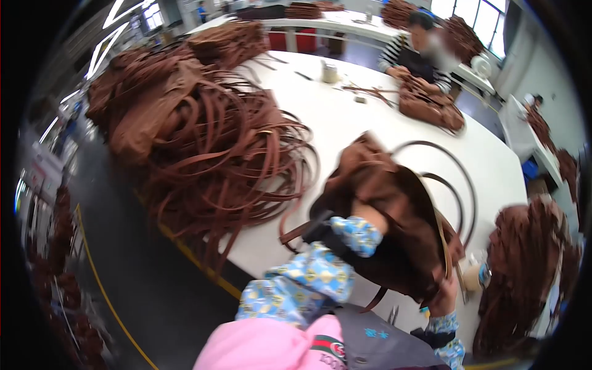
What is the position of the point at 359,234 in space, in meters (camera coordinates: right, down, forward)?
(0.083, 0.065, 0.259)

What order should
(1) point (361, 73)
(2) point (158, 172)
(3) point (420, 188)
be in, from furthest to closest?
(1) point (361, 73) → (2) point (158, 172) → (3) point (420, 188)

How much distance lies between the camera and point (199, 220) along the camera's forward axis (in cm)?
48.8

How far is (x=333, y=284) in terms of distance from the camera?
9.36 inches

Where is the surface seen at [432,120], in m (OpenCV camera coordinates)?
(0.596, -0.318, 0.675)

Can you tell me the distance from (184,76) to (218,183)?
0.376m

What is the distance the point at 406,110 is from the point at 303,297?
0.832m

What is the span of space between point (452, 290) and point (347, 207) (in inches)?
10.92

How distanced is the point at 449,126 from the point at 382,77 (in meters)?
0.466

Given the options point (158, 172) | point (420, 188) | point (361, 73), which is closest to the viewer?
point (420, 188)

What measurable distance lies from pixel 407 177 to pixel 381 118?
1.789 ft

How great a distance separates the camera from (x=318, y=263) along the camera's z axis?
253mm

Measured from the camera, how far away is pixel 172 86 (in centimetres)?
43.4

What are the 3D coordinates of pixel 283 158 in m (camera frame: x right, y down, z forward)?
(-0.061, -0.102, 0.616)

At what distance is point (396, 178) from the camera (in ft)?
0.970

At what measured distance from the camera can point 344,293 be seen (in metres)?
0.243

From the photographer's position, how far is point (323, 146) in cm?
65.1

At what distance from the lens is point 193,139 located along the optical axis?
0.424m

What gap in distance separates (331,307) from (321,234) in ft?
0.459

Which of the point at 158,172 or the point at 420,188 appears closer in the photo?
the point at 420,188

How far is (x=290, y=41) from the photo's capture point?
5.558 feet

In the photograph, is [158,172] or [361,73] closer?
[158,172]
